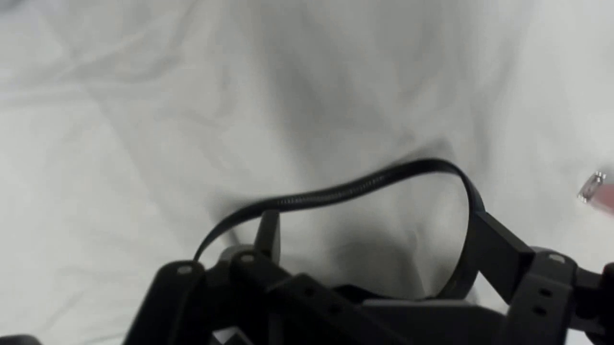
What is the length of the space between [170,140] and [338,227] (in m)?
0.167

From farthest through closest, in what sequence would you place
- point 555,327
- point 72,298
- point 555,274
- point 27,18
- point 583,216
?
point 72,298 → point 583,216 → point 27,18 → point 555,274 → point 555,327

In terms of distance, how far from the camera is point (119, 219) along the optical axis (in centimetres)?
32.2

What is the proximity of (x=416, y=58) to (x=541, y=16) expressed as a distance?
0.319ft

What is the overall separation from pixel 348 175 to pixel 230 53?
0.465 ft

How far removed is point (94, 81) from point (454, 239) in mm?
340

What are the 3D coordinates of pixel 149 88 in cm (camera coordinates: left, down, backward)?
(13.1, -7.1, -29.0)

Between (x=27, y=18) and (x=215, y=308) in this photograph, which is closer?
(x=215, y=308)

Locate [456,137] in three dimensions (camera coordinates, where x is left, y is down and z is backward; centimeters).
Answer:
(-12.5, -3.2, -29.9)

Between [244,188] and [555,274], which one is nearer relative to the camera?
[555,274]

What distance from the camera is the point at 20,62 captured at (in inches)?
11.16

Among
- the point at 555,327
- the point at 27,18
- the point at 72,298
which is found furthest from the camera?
the point at 72,298

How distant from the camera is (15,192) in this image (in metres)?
0.315

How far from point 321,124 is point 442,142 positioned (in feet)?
0.342

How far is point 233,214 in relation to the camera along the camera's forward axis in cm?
31.9

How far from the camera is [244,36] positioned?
27.9cm

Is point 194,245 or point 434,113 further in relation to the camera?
point 194,245

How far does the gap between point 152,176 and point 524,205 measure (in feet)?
1.085

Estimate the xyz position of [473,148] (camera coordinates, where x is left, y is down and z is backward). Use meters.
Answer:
(-0.140, -0.023, -0.301)

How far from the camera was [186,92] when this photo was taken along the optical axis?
11.47 inches

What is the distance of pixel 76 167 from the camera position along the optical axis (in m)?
0.309

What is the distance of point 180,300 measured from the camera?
9.4 cm

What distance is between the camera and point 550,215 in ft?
1.034
